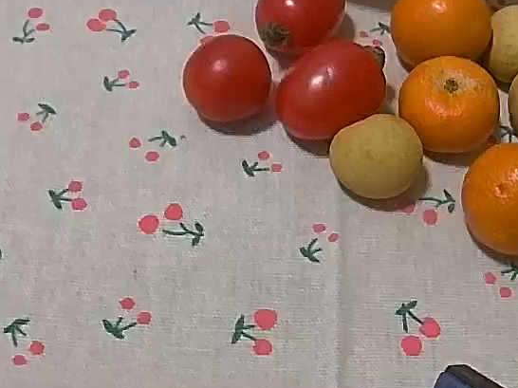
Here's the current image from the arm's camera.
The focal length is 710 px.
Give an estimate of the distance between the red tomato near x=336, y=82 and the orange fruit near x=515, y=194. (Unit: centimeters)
They're about 6.4 centimeters apart.
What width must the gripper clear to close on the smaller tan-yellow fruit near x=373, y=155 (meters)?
0.028 meters or so.
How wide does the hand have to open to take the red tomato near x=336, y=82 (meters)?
Roughly 0.036 meters.
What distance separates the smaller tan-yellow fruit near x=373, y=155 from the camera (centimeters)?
20.6 centimeters, roughly.
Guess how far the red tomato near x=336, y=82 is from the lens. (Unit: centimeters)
The camera is 21.4 centimeters from the red tomato near x=336, y=82.
